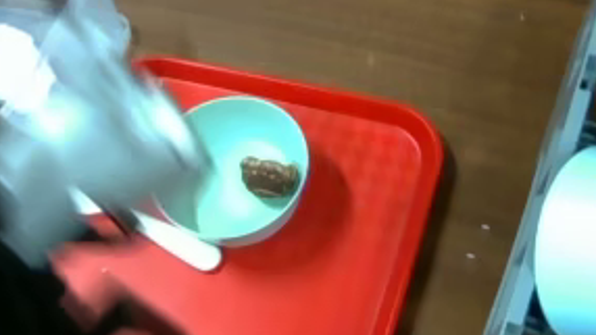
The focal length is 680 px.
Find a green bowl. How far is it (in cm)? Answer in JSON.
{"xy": [221, 200], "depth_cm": 53.5}
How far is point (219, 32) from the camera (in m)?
0.627
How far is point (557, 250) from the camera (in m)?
0.359
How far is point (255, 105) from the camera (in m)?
0.526
